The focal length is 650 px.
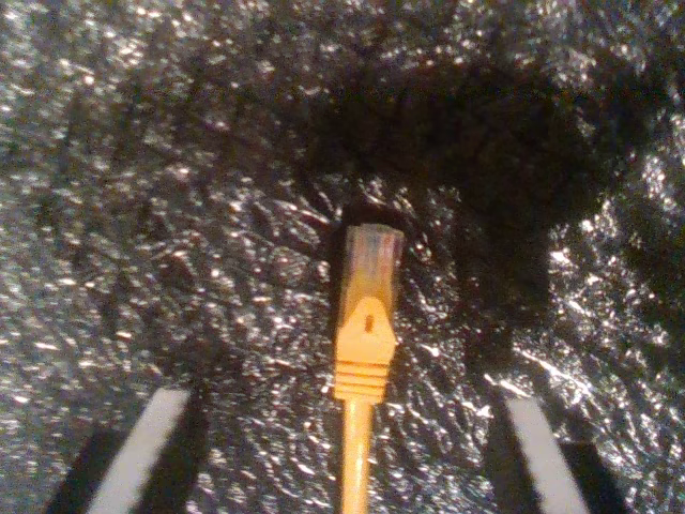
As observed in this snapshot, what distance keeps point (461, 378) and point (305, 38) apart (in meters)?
0.082

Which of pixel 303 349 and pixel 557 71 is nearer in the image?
pixel 557 71

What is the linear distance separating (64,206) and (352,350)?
66 millimetres

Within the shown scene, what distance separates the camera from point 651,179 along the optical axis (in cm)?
13.2

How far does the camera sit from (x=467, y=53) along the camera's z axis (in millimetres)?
123

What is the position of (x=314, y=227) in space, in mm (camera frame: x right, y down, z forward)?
(-8, -6, 137)

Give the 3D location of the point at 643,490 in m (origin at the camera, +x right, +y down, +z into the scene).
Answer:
(0.073, 0.059, 0.164)

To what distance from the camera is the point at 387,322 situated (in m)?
0.131

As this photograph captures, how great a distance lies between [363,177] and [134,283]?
0.055 meters

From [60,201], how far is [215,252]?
33 mm

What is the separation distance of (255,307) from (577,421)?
8.0 cm

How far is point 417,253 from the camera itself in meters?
0.139

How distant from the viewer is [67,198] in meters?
0.135

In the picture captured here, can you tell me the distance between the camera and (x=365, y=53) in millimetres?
123

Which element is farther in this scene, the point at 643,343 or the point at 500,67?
the point at 643,343

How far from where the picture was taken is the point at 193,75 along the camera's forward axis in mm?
125

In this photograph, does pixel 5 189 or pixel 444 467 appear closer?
pixel 5 189

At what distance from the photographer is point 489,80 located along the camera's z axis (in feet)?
0.409

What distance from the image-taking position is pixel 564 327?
14.5 cm

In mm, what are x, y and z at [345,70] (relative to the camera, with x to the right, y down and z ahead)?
(-1, -35, 124)

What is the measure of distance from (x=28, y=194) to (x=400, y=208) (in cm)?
7.6
